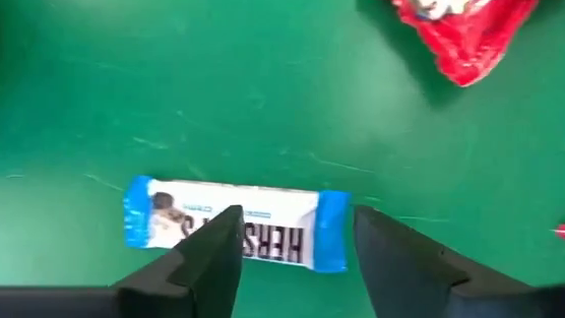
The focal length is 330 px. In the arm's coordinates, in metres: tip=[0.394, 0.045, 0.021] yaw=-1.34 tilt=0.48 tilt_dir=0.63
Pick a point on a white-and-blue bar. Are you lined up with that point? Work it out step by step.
White-and-blue bar: pixel (280, 232)
Where the gripper would land: (310, 216)
Gap right in the image ≈ -0.013 m
Gap up in the image ≈ -0.006 m
Image right, in the arm's axes = (cos(yaw), sin(yaw)) = (cos(-1.34), sin(-1.34)) = (0.229, -0.973)
Image up, in the arm's axes = (-sin(yaw), cos(yaw)) = (0.973, 0.229)
Move = gap right · image right + gap up · image up = -0.013 · (0.229, -0.973) + (-0.006) · (0.973, 0.229) = (-0.009, 0.011) m
Target = tip + move = (0.394, 0.045) + (-0.009, 0.011) = (0.385, 0.056) m
Length of the move = √((-0.009)² + 0.011²) = 0.014 m
Lined up (within 0.02 m)? 0.014 < 0.02, so yes
